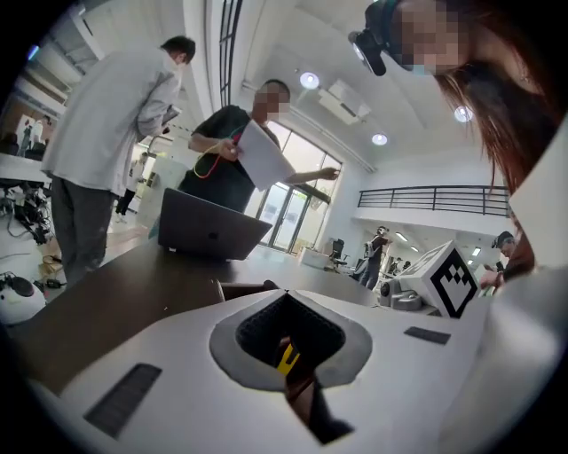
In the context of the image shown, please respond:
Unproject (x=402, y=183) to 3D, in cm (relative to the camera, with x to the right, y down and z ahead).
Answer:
(417.8, -154.2, 377.9)

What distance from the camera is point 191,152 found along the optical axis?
10.202ft

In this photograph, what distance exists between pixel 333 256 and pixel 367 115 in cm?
521.1

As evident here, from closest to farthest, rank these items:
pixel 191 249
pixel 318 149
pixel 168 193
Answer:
pixel 168 193 → pixel 191 249 → pixel 318 149

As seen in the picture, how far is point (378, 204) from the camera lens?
14.816 feet

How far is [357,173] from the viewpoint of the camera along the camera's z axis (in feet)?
17.027

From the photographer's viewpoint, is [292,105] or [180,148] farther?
[292,105]

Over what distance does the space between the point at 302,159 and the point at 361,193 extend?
3.029 meters

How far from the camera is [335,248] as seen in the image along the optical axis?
438.3cm

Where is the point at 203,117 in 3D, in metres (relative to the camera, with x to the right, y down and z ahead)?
(-1.500, -1.993, 1.821)

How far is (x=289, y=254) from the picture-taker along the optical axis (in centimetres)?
491.5

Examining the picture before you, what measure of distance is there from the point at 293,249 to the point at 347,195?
3106mm

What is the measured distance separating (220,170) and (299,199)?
4.273m

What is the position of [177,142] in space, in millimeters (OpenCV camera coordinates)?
(-3141, -2450, 2898)

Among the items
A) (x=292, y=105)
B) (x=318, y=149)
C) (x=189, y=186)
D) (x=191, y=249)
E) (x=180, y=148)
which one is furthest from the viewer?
(x=318, y=149)

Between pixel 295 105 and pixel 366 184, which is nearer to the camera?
pixel 295 105

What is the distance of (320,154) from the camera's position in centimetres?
475.6

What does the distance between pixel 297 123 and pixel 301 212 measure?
3.279 meters

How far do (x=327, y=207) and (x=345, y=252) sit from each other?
2122 mm

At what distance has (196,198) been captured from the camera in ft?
0.889

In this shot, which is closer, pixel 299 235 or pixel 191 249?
pixel 191 249

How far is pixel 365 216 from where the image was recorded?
15.950ft

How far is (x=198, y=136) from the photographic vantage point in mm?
568
